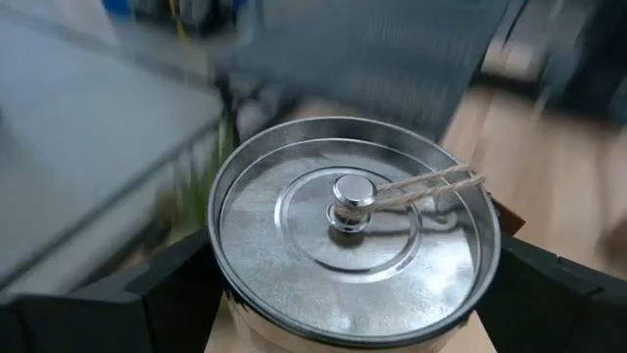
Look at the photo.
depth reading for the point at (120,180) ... 163.3 cm
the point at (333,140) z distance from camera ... 11.7 cm
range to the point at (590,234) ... 32.8 cm
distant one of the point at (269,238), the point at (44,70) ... the point at (44,70)
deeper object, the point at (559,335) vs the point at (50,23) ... the point at (50,23)
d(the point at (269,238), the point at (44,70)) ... 337.9 cm
